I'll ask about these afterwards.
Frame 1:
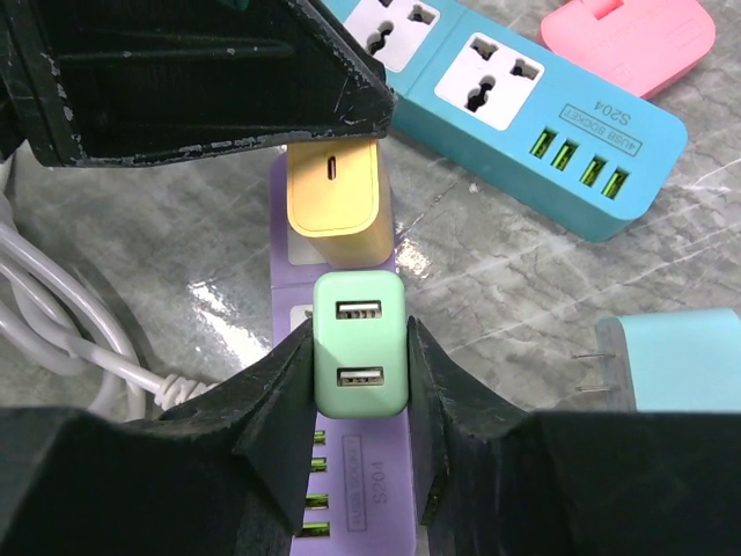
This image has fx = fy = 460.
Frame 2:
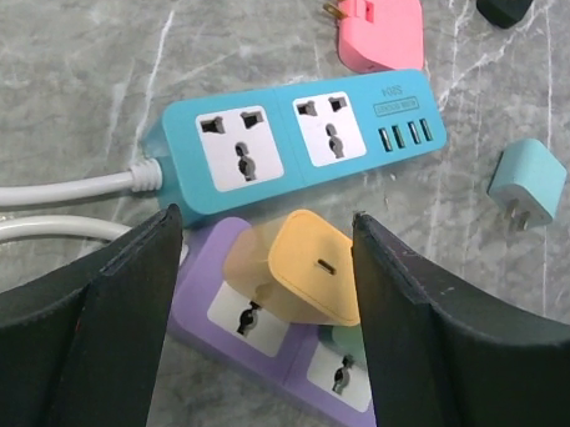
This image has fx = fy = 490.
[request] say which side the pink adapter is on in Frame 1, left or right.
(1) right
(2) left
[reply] 1
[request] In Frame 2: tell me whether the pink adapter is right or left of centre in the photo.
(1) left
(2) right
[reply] 2
